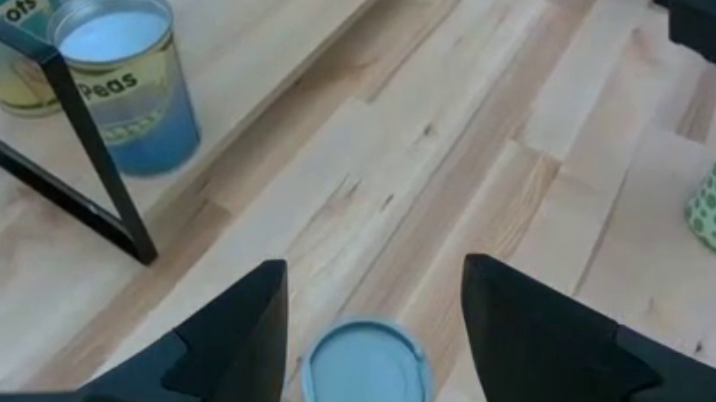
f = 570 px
the light-wood shelf at (279, 18) distance from viewpoint	0.470 meters
distance between the shiny silver-blue can tops at (113, 32) and point (401, 156)	0.229 meters
farther target (point (237, 214), the shiny silver-blue can tops at (113, 32))	point (237, 214)
estimated depth of point (11, 78)	0.363 meters
dist point (346, 119) to the light-wood shelf at (279, 18)	0.102 meters
nearer of point (235, 295) and point (346, 119)	point (235, 295)
closer to camera (point (318, 376) vs point (401, 156))	point (318, 376)
